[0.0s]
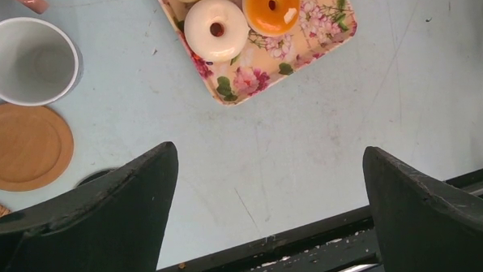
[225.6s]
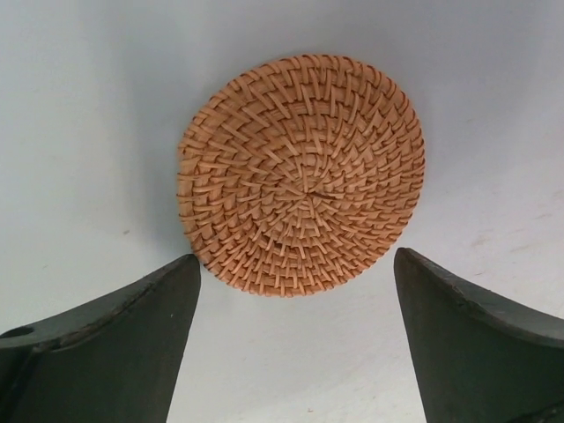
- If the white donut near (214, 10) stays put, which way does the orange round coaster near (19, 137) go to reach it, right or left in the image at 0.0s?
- Right.
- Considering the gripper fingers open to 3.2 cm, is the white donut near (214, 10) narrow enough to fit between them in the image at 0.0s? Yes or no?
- No.
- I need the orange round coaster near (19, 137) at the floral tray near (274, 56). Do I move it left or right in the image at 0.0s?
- Right.
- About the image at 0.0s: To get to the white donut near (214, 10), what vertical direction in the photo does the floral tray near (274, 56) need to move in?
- Up.
